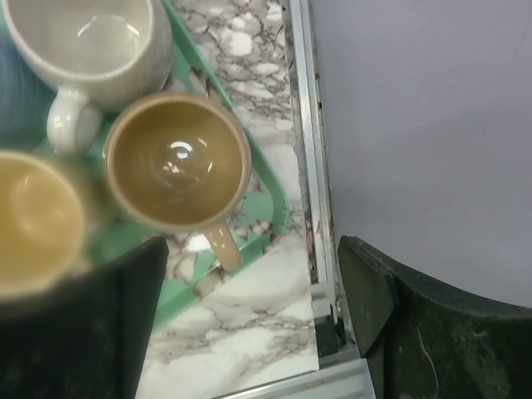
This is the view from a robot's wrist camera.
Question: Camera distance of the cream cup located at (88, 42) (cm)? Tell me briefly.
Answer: I'd say 21.9 cm.

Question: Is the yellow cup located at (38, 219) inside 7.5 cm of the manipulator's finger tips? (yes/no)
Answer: no

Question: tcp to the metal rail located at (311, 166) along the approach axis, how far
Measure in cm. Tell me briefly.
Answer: Still 16.5 cm.

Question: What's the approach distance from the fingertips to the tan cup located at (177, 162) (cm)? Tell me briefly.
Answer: About 12.2 cm along the axis.

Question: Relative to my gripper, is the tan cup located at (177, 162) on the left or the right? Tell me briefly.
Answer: Left, that's it.

